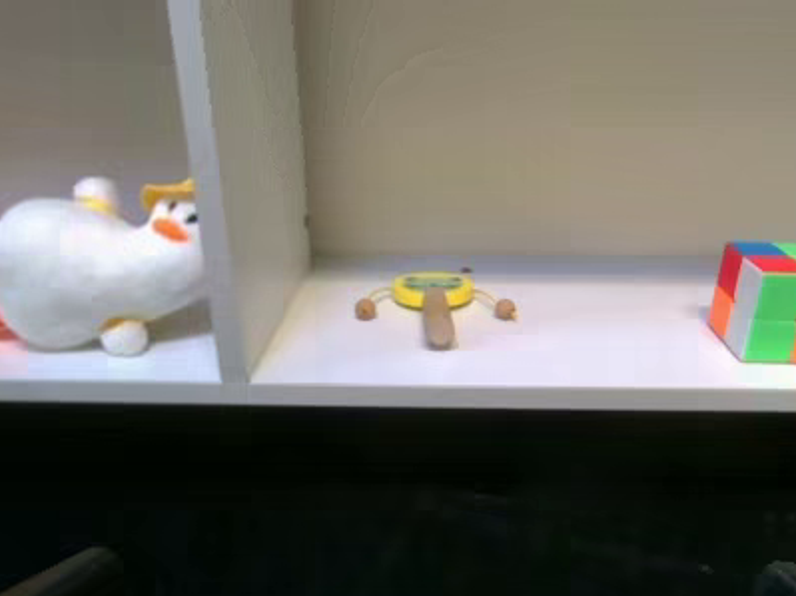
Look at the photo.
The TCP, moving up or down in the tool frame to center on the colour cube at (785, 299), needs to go 4.9 cm down.
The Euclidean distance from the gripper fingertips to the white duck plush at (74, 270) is 28.0 cm.
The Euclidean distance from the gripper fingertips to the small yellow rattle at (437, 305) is 28.4 cm.
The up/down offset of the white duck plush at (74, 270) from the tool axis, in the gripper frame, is 3.2 cm down.
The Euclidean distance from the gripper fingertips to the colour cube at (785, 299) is 28.2 cm.
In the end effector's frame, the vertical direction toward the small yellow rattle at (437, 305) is down.
